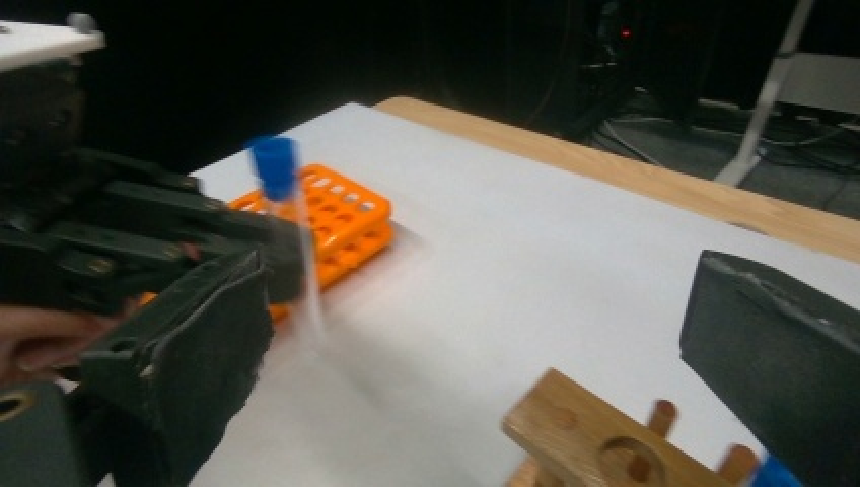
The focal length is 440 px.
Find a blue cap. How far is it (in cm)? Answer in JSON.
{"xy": [272, 149], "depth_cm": 15.5}
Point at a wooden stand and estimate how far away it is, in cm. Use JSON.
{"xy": [589, 447], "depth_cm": 16.3}
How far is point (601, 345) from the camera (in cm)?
29.9
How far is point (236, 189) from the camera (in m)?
0.515
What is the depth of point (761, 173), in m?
1.505
